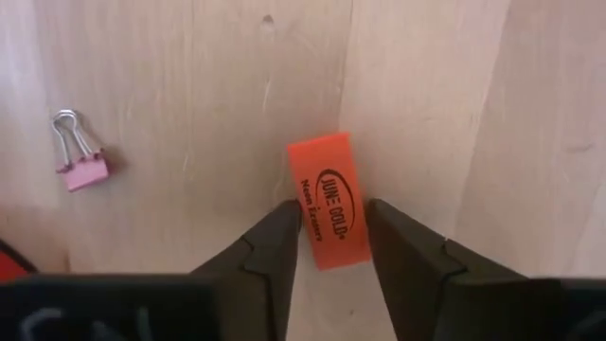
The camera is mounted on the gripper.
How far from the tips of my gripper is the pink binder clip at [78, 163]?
3.4 inches.

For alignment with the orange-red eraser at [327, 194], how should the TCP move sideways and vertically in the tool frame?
Roughly 0.1 inches to the left and 0.6 inches up.

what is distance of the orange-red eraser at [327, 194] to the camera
3.8 inches or so.

